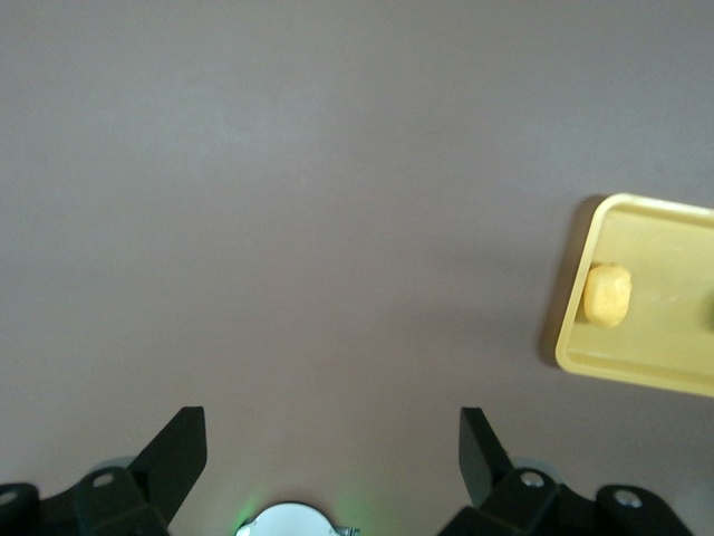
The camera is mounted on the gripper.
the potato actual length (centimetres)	8
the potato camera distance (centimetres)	57
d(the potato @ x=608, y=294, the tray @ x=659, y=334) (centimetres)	13
